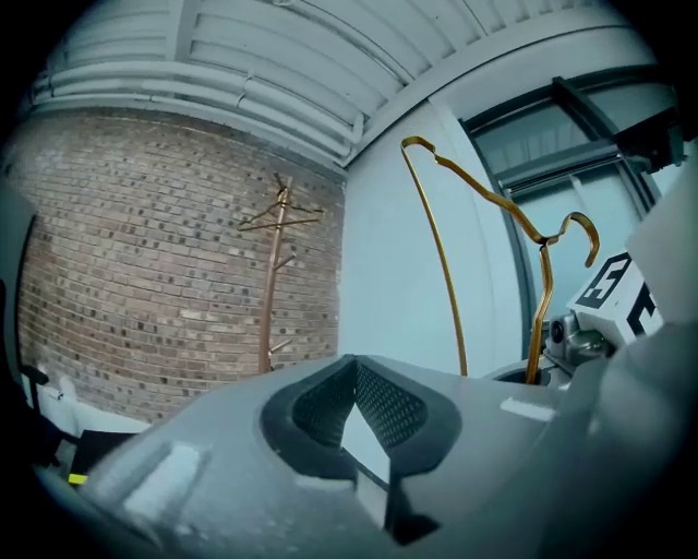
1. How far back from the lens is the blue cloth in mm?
Not visible.
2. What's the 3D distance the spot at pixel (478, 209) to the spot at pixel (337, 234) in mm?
~1023 mm.
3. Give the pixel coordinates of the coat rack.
(268, 284)
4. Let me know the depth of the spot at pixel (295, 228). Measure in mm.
~1118 mm.
